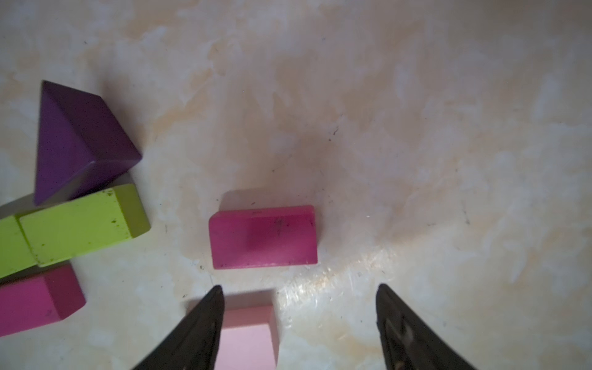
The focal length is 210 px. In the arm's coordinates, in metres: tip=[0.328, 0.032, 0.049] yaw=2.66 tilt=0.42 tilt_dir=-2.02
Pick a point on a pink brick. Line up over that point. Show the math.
Pink brick: pixel (249, 339)
Where the gripper would land: (299, 262)
Error right in the image: about -0.029 m
Error up in the image: about -0.039 m
Image right, in the arm's axes = (cos(yaw), sin(yaw)) = (cos(2.66), sin(2.66)) = (-0.886, 0.463)
Image up, in the arm's axes = (-sin(yaw), cos(yaw)) = (-0.463, -0.886)
Move = error right * image right + error up * image up = -0.029 * (-0.886, 0.463) + (-0.039) * (-0.463, -0.886) = (0.044, 0.021) m
Goal = tip + move = (0.328, 0.032) + (0.044, 0.021) = (0.372, 0.053) m
Length of the move = sqrt(0.044^2 + 0.021^2) = 0.049 m
Lined up to begin with (within 0.02 m)? 0.049 >= 0.02, so no
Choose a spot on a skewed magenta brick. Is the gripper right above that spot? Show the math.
Skewed magenta brick: pixel (268, 236)
Where the gripper would land: (299, 262)
Error right in the image: about -0.017 m
Error up in the image: about 0.020 m
Image right, in the arm's axes = (cos(yaw), sin(yaw)) = (cos(2.66), sin(2.66)) = (-0.886, 0.463)
Image up, in the arm's axes = (-sin(yaw), cos(yaw)) = (-0.463, -0.886)
Move = error right * image right + error up * image up = -0.017 * (-0.886, 0.463) + 0.020 * (-0.463, -0.886) = (0.006, -0.026) m
Goal = tip + move = (0.328, 0.032) + (0.006, -0.026) = (0.334, 0.006) m
Length of the move = sqrt(0.006^2 + (-0.026)^2) = 0.027 m
Lined up (within 0.02 m)? 0.027 >= 0.02, so no
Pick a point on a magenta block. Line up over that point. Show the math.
Magenta block: pixel (58, 299)
Where the gripper would land: (299, 262)
Error right in the image: about -0.145 m
Error up in the image: about -0.018 m
Image right, in the arm's axes = (cos(yaw), sin(yaw)) = (cos(2.66), sin(2.66)) = (-0.886, 0.463)
Image up, in the arm's axes = (-sin(yaw), cos(yaw)) = (-0.463, -0.886)
Move = error right * image right + error up * image up = -0.145 * (-0.886, 0.463) + (-0.018) * (-0.463, -0.886) = (0.137, -0.051) m
Goal = tip + move = (0.328, 0.032) + (0.137, -0.051) = (0.465, -0.019) m
Length of the move = sqrt(0.137^2 + (-0.051)^2) = 0.146 m
Lined up to begin with (within 0.02 m)? 0.146 >= 0.02, so no
